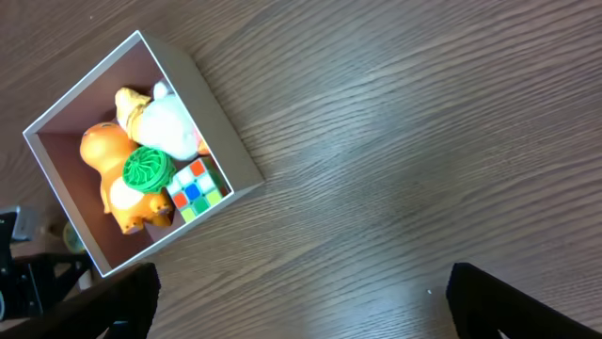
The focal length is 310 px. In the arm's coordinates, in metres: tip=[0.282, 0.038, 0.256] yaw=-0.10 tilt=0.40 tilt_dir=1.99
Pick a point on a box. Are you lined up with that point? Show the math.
Box: at (226, 141)
Going straight down, the gripper lands at: (346, 179)
Offset right in the picture ≈ -0.132 m
Offset up in the picture ≈ 0.043 m
Picture right, in the arm's axes = (cos(yaw), sin(yaw)) = (cos(-0.10), sin(-0.10)) = (0.995, -0.100)
Picture up, in the arm's axes = (-sin(yaw), cos(yaw)) = (0.100, 0.995)
Move = offset right * picture right + offset up * picture up = -0.132 * (0.995, -0.100) + 0.043 * (0.100, 0.995) = (-0.127, 0.056) m
New position = tip + move = (0.282, 0.038) + (-0.127, 0.056) = (0.155, 0.094) m
Length of the move = sqrt((-0.127)^2 + 0.056^2) = 0.139 m
Lined up (within 0.02 m)? 0.139 >= 0.02, so no
